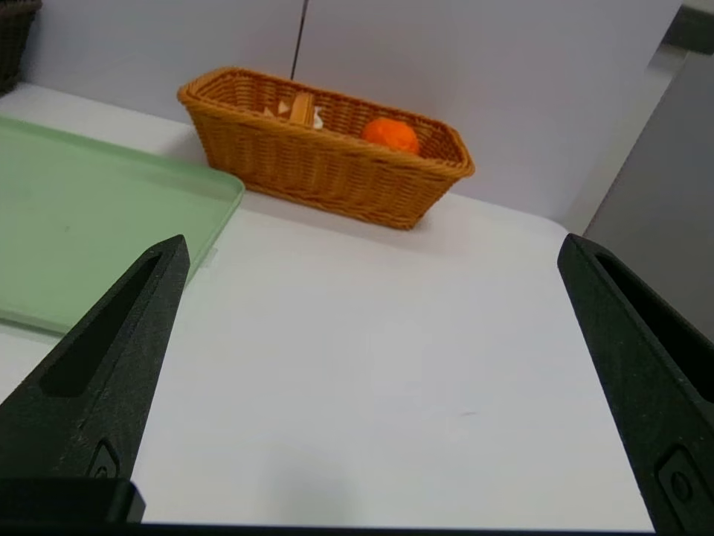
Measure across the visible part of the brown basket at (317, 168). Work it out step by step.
Physical size: about 25.2 cm
Edge pixels: (190, 113), (453, 184)
Apparent size = sqrt((453 - 190)^2 + (184 - 113)^2) = 272 px
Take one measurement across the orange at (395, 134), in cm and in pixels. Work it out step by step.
Physical size: about 5.9 cm
Edge pixels: (366, 126), (418, 141)
Apparent size = sqrt((418 - 366)^2 + (141 - 126)^2) = 54 px
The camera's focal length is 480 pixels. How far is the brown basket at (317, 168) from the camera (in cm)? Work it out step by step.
Depth = focal length * physical size / apparent size = 480 * 25.2 / 272 = 44.5 cm
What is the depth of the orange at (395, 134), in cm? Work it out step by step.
Depth = focal length * physical size / apparent size = 480 * 5.9 / 54 = 52.4 cm
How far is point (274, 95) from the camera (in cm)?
58.9
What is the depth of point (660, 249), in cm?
69.8
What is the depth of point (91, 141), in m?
0.482
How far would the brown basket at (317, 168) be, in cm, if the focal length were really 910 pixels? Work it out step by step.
Depth = focal length * physical size / apparent size = 910 * 25.2 / 272 = 84.3 cm
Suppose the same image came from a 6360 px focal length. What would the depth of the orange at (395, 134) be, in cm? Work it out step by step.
Depth = focal length * physical size / apparent size = 6360 * 5.9 / 54 = 694.9 cm
